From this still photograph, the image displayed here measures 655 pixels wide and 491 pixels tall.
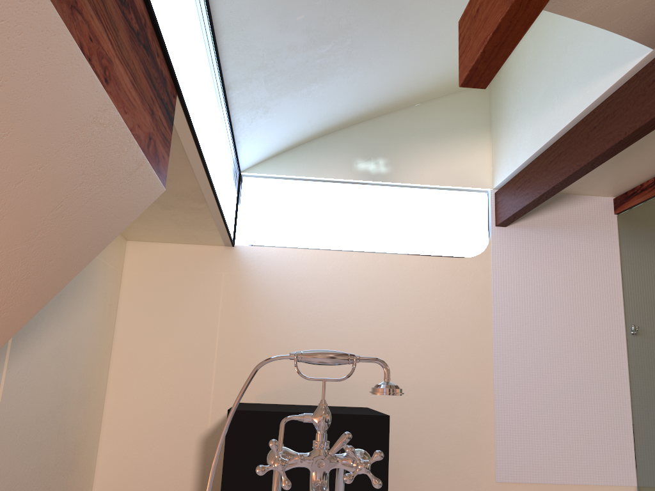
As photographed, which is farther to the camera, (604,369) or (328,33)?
(604,369)

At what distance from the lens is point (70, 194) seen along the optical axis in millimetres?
1425

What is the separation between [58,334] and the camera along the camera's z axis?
122 inches

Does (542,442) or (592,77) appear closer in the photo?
(592,77)

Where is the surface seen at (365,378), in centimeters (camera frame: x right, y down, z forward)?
(28, 82, 422)

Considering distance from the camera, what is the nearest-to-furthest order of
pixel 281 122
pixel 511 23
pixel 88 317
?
pixel 511 23 < pixel 88 317 < pixel 281 122

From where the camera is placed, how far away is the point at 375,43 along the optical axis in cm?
355

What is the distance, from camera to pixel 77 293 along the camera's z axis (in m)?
3.34

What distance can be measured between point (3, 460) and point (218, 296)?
190 centimetres

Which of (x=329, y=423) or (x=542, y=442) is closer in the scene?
(x=329, y=423)

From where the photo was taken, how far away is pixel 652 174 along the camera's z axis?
4178 millimetres

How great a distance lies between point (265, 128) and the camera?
156 inches

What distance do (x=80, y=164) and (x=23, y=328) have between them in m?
1.65

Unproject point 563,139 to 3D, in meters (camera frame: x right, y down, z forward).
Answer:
(1.46, -0.80, 3.51)

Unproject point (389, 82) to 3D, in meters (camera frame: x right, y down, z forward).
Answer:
(0.45, -1.37, 4.17)

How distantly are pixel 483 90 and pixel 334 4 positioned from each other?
2.32 meters

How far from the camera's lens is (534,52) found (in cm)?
404

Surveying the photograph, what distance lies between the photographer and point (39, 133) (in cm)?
116

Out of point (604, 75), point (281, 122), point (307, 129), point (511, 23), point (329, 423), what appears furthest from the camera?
point (307, 129)

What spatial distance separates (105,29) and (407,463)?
144 inches

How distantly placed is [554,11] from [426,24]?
1808mm

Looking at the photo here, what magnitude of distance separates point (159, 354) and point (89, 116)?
3105 millimetres

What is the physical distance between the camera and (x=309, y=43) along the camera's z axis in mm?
3226
